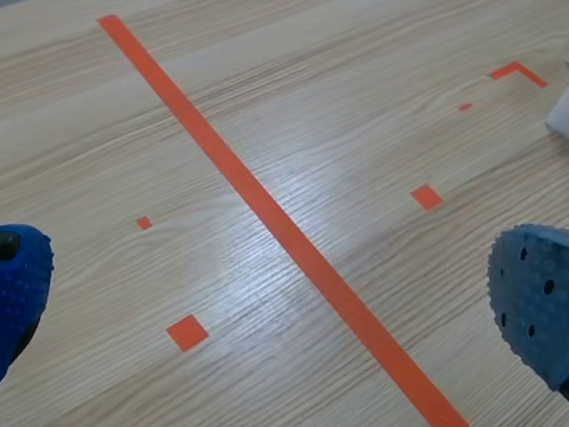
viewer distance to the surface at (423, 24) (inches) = 22.7
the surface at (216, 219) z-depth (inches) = 15.6
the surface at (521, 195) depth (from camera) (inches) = 17.8
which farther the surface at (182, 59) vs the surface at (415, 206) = surface at (182, 59)
